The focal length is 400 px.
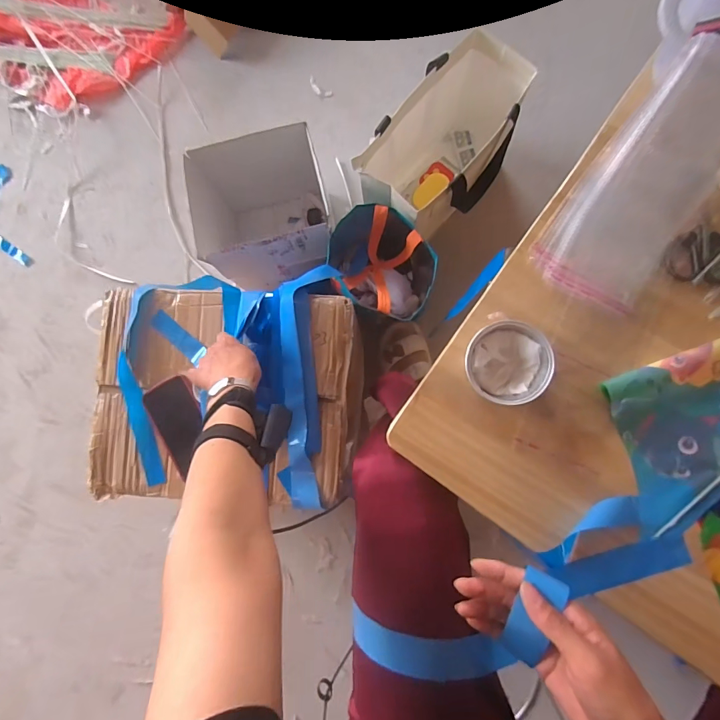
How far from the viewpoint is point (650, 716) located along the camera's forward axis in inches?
10.91

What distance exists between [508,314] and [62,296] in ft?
3.865

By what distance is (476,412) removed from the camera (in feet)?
1.387

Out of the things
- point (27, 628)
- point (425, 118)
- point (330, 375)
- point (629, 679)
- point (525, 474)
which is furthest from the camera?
point (27, 628)

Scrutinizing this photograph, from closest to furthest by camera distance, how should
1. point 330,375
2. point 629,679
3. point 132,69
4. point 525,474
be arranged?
1. point 629,679
2. point 525,474
3. point 330,375
4. point 132,69

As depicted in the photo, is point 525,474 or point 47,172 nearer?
point 525,474

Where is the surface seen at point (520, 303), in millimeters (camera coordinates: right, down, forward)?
(173, -61, 431)

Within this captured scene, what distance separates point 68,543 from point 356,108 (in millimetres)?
1371

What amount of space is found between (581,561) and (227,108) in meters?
1.278

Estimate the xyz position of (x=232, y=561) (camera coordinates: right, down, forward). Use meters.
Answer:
(-0.094, 0.148, 0.293)

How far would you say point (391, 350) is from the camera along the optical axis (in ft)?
3.015

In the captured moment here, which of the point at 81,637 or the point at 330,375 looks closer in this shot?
the point at 330,375

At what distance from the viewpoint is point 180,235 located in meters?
1.057

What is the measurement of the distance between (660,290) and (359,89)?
38.03 inches

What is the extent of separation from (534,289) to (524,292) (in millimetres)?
11

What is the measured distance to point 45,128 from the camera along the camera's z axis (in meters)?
1.131

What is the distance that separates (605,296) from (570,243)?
0.069 m

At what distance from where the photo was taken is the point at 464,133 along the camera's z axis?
100.5 cm

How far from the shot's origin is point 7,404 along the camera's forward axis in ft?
3.487

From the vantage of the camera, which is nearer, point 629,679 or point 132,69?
point 629,679

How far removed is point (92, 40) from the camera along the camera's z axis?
44.49 inches

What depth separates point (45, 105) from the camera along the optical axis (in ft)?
3.698

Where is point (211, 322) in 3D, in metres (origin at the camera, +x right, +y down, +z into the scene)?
(-0.254, -0.065, 0.681)
